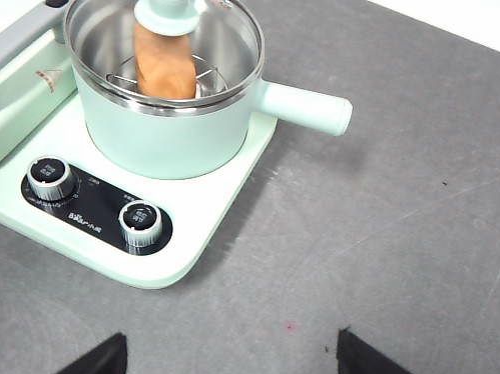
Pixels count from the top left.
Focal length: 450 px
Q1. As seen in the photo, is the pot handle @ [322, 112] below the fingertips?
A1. no

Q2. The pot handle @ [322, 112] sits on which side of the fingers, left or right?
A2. right

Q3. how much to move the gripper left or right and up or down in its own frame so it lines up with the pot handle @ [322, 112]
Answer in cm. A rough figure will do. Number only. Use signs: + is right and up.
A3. (8, 3)

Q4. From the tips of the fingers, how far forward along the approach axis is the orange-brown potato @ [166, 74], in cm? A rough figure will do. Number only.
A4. 28

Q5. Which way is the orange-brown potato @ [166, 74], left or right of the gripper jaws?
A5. left

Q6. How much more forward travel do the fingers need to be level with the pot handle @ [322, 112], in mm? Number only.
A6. 290

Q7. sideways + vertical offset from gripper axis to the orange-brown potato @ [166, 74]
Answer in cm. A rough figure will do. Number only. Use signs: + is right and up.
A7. (-5, 6)

